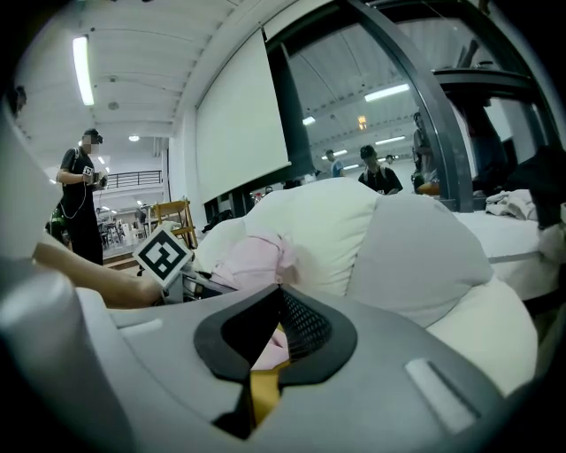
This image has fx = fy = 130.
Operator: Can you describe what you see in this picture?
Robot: A gray gripper with a black-rimmed opening is in front of a puffy white and gray cushioned surface with pink fabric on it, in a large white-ceilinged room where a person in dark clothes stands at the left and others are in the background.
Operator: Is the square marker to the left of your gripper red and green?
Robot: No, it's black and white.
Operator: Estimate depth: the point seen at x=252, y=260.
Robot: 22 cm
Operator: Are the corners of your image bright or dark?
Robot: Dark, from the fisheye lens.
